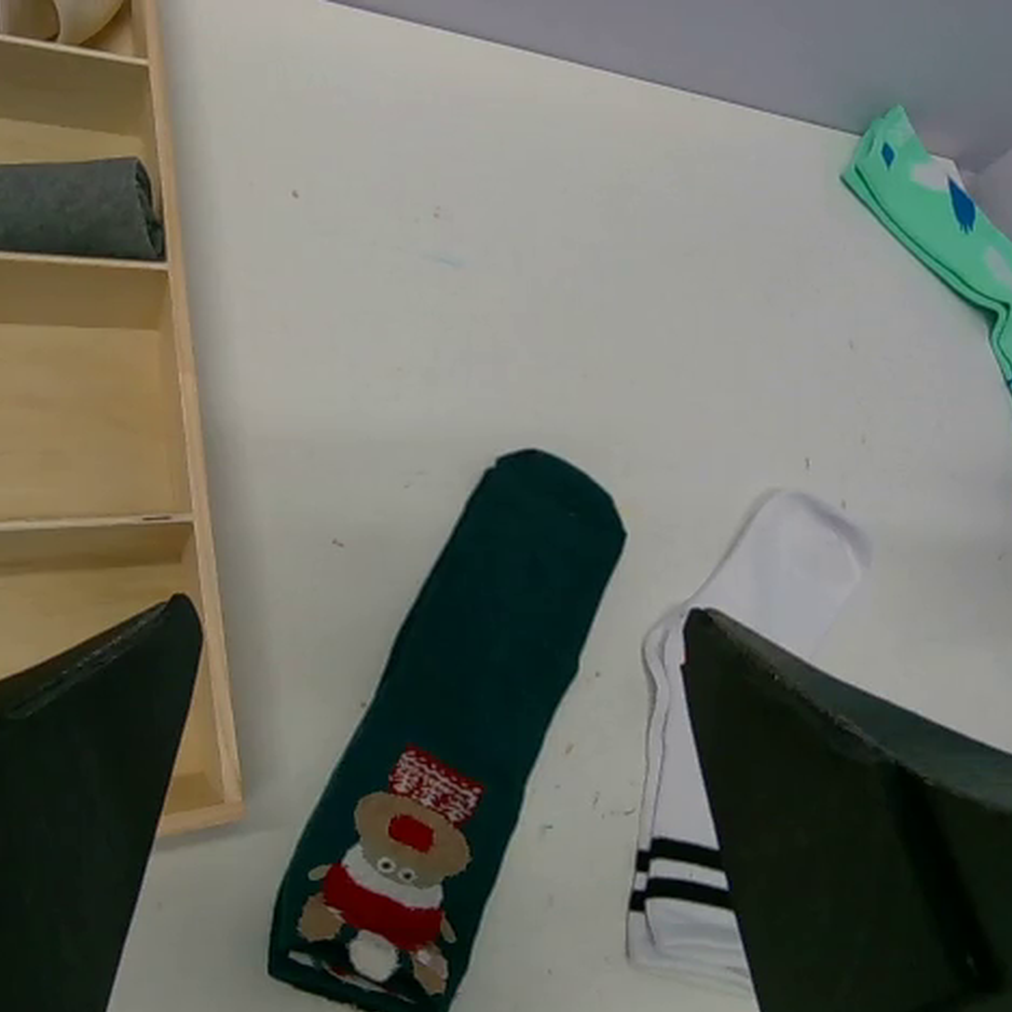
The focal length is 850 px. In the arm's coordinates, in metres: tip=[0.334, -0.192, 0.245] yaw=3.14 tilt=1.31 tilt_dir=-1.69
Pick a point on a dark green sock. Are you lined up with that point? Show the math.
Dark green sock: pixel (391, 874)
Spot straight below the gripper: (243, 752)
Gap right in the picture ~ 0.072 m
Gap up in the picture ~ -0.040 m
Picture right, in the arm's axes = (cos(yaw), sin(yaw)) = (cos(3.14), sin(3.14)) = (-1.000, 0.002)
Picture up, in the arm's axes = (-sin(yaw), cos(yaw)) = (-0.002, -1.000)
Move = gap right * picture right + gap up * picture up = 0.072 * (-1.000, 0.002) + (-0.040) * (-0.002, -1.000) = (-0.072, 0.040) m
Goal = tip + move = (0.334, -0.192) + (-0.072, 0.040) = (0.262, -0.152) m
Length of the move = sqrt((-0.072)**2 + 0.040**2) = 0.082 m
Lined up (within 0.02 m)? 0.082 >= 0.02, so no
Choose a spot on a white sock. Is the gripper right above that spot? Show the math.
White sock: pixel (792, 566)
Spot straight below the gripper: (243, 752)
Gap right in the picture ~ 0.311 m
Gap up in the picture ~ 0.132 m
Picture right, in the arm's axes = (cos(yaw), sin(yaw)) = (cos(3.14), sin(3.14)) = (-1.000, 0.002)
Picture up, in the arm's axes = (-sin(yaw), cos(yaw)) = (-0.002, -1.000)
Move = gap right * picture right + gap up * picture up = 0.311 * (-1.000, 0.002) + 0.132 * (-0.002, -1.000) = (-0.311, -0.131) m
Goal = tip + move = (0.334, -0.192) + (-0.311, -0.131) = (0.023, -0.323) m
Length of the move = sqrt((-0.311)**2 + (-0.131)**2) = 0.337 m
Lined up (within 0.02 m)? 0.337 >= 0.02, so no
